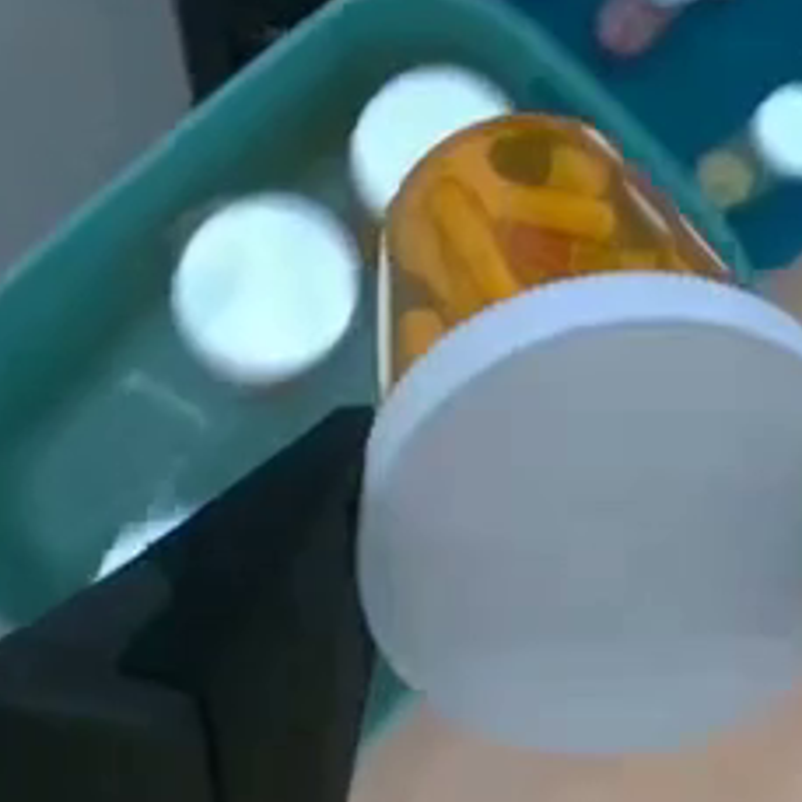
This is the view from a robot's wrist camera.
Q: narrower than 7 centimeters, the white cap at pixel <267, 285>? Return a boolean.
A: true
